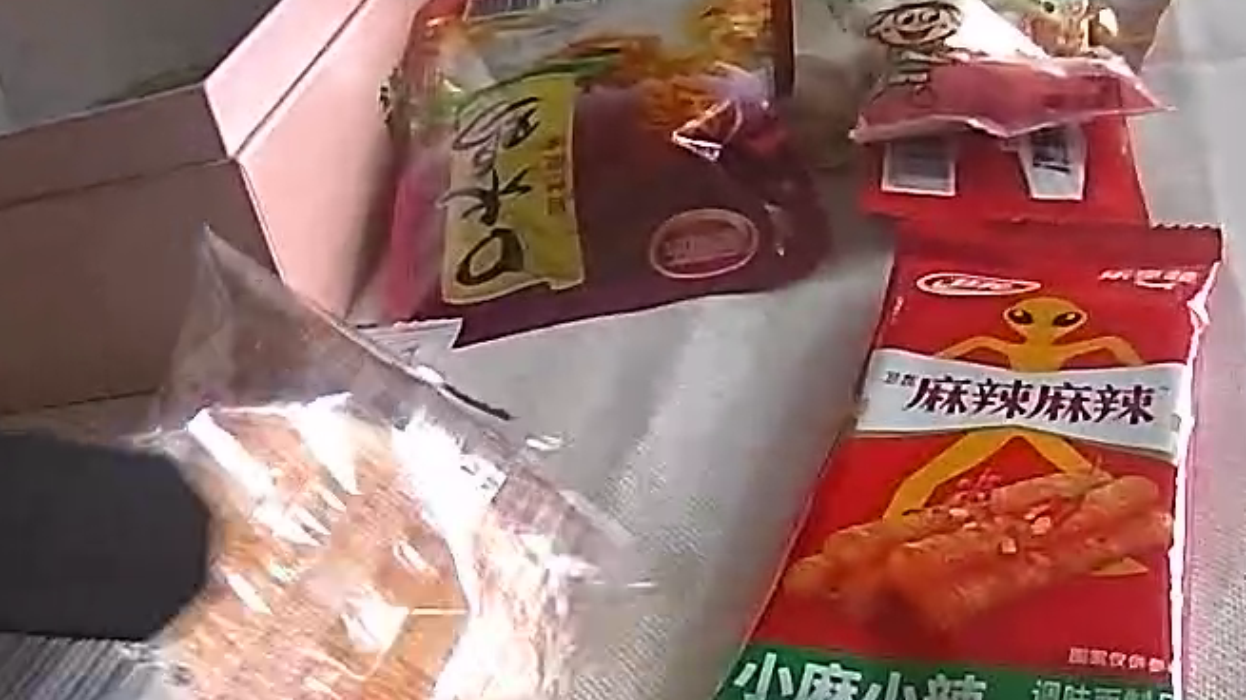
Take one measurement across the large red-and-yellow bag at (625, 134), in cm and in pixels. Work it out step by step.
Actual size ≈ 9.9 cm
Endpoints: (391, 174), (796, 105)
Apparent size = √((796 − 391)² + (174 − 105)²) = 411 px
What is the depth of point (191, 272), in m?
0.280
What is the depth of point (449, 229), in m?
0.308
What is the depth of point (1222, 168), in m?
0.302
